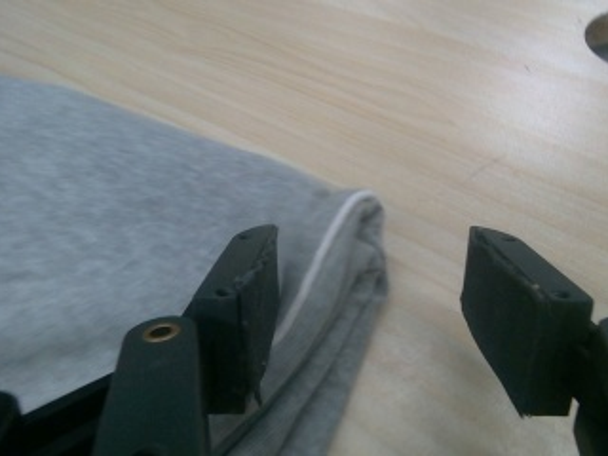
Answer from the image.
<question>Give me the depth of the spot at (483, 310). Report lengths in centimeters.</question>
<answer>8.7</answer>
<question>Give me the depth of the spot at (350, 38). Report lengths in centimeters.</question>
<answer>20.9</answer>
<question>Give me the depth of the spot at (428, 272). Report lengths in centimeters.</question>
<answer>13.7</answer>
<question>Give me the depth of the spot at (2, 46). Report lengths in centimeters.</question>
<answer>25.4</answer>
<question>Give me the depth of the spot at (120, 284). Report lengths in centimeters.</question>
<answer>13.2</answer>
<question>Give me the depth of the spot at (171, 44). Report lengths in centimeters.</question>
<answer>23.0</answer>
